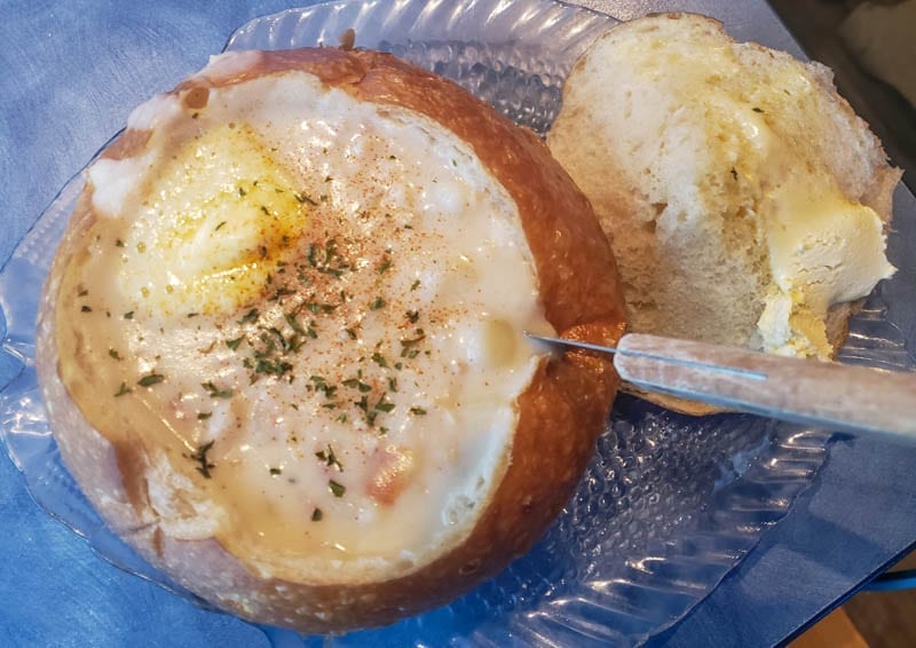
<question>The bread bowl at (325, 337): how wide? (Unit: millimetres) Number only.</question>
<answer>150</answer>
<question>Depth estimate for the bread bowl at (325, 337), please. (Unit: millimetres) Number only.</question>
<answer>288</answer>
